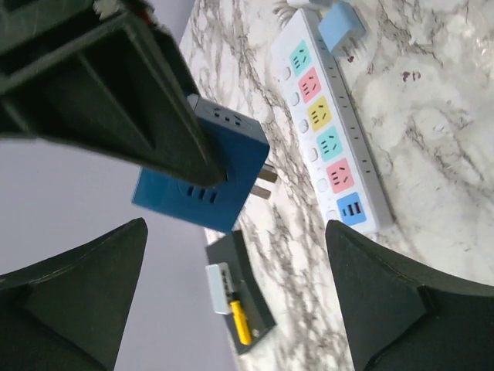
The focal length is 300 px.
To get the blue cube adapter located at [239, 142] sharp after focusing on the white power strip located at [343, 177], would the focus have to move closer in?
yes
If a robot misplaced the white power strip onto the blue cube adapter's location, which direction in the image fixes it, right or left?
right
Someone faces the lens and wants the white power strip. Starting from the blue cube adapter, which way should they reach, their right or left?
left
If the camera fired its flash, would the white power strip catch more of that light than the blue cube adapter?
no
